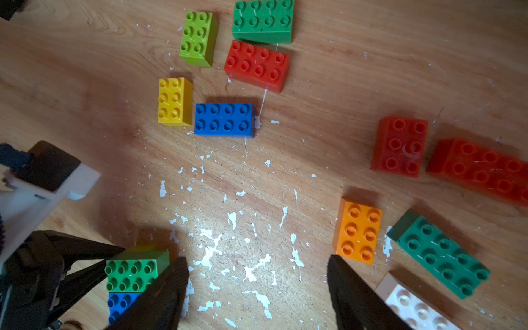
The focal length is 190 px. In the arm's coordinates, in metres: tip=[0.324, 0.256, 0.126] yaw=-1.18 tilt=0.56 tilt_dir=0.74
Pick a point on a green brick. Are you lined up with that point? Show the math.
Green brick: pixel (457, 269)
Going straight down, the gripper lands at: (281, 217)
Gap right in the picture ≈ 0.145 m
Gap up in the picture ≈ -0.027 m
Picture right, in the arm's axes = (cos(yaw), sin(yaw)) = (cos(-1.18), sin(-1.18)) = (0.381, -0.925)
Picture up, in the arm's axes = (-sin(yaw), cos(yaw)) = (0.925, 0.381)
Move = gap right × picture right + gap up × picture up = 0.145 × (0.381, -0.925) + (-0.027) × (0.925, 0.381) = (0.030, -0.144) m
Target = tip + move = (0.324, 0.256) + (0.030, -0.144) = (0.354, 0.112) m
Length of the move = √(0.030² + (-0.144)²) = 0.147 m
Lined up (within 0.02 m)? 0.147 ≥ 0.02, so no
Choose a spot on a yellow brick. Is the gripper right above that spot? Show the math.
Yellow brick: pixel (175, 107)
Going straight down, the gripper lands at: (281, 217)
Gap right in the picture ≈ -0.120 m
Gap up in the picture ≈ 0.115 m
Picture right, in the arm's axes = (cos(yaw), sin(yaw)) = (cos(-1.18), sin(-1.18)) = (0.381, -0.925)
Picture up, in the arm's axes = (-sin(yaw), cos(yaw)) = (0.925, 0.381)
Move = gap right × picture right + gap up × picture up = -0.120 × (0.381, -0.925) + 0.115 × (0.925, 0.381) = (0.061, 0.155) m
Target = tip + move = (0.324, 0.256) + (0.061, 0.155) = (0.385, 0.411) m
Length of the move = √(0.061² + 0.155²) = 0.167 m
Lined up (within 0.02 m)? 0.167 ≥ 0.02, so no
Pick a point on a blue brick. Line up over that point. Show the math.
Blue brick: pixel (226, 119)
Going straight down, the gripper lands at: (281, 217)
Gap right in the picture ≈ -0.056 m
Gap up in the picture ≈ 0.098 m
Picture right, in the arm's axes = (cos(yaw), sin(yaw)) = (cos(-1.18), sin(-1.18)) = (0.381, -0.925)
Picture up, in the arm's axes = (-sin(yaw), cos(yaw)) = (0.925, 0.381)
Move = gap right × picture right + gap up × picture up = -0.056 × (0.381, -0.925) + 0.098 × (0.925, 0.381) = (0.069, 0.089) m
Target = tip + move = (0.324, 0.256) + (0.069, 0.089) = (0.393, 0.345) m
Length of the move = √(0.069² + 0.089²) = 0.113 m
Lined up already (within 0.02 m)? 0.113 ≥ 0.02, so no
